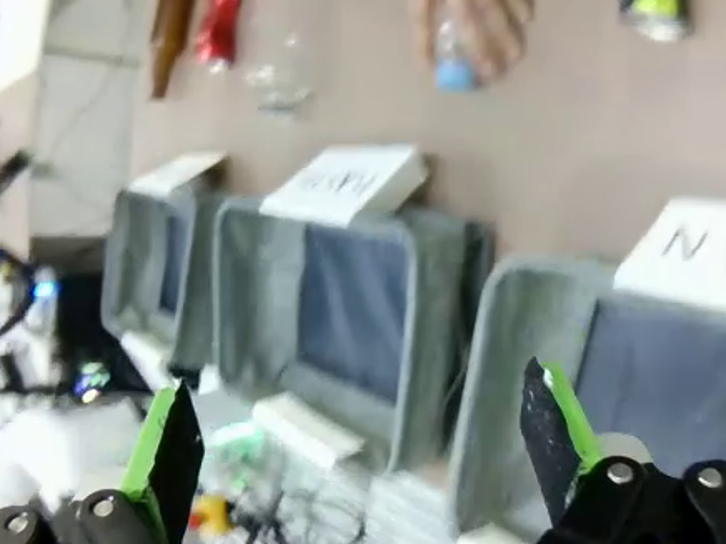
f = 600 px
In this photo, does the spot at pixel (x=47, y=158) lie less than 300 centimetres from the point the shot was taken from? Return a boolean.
true

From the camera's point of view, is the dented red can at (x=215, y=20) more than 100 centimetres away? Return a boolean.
false

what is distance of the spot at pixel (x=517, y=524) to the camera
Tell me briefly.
Around 44.8 centimetres.

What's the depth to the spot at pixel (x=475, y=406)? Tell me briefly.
Depth: 41.4 centimetres.

